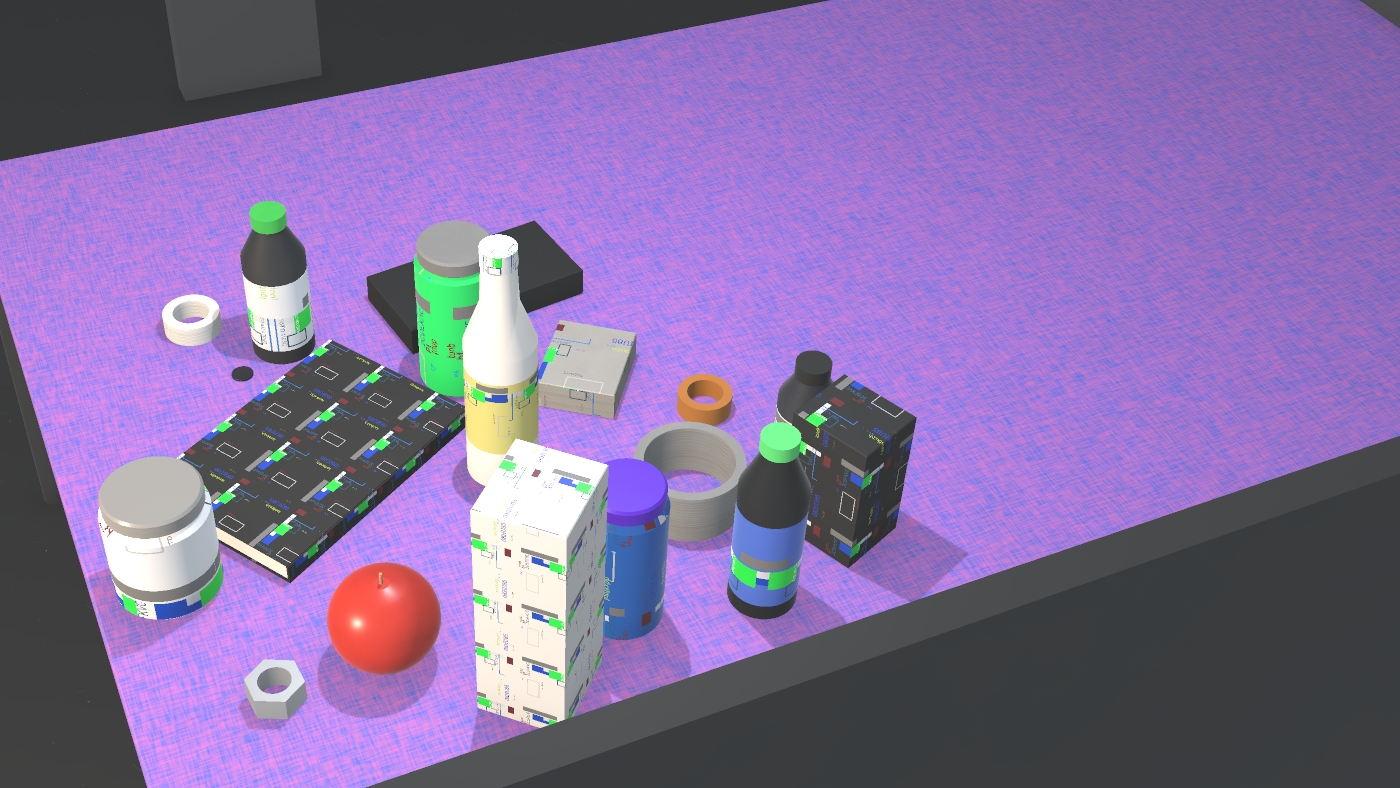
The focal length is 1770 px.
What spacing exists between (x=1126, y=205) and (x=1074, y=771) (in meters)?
1.080

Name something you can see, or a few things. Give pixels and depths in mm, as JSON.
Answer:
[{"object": "book", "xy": [317, 455], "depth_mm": 1471}]

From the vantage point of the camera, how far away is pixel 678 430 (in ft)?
4.856

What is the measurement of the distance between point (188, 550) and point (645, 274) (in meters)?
0.563

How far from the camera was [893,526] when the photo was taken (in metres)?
1.469

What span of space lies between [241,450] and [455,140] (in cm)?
51.5

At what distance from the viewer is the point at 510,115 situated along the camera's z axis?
1.902 m

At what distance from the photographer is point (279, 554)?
138.7 centimetres

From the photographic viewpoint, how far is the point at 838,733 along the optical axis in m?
0.746

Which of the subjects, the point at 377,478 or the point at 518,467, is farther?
the point at 377,478

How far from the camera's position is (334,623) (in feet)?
4.239

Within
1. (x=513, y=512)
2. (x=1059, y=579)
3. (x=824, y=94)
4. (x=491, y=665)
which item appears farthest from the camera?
(x=824, y=94)

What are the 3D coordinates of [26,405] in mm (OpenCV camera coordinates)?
(-845, 14, 2222)

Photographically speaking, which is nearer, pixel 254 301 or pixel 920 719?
pixel 920 719

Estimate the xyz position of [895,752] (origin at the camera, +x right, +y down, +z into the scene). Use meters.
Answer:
(0.086, 0.157, 0.778)

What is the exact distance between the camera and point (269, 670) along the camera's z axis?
1.303 metres

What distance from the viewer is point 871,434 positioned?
137.3 cm

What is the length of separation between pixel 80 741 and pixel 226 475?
776 millimetres
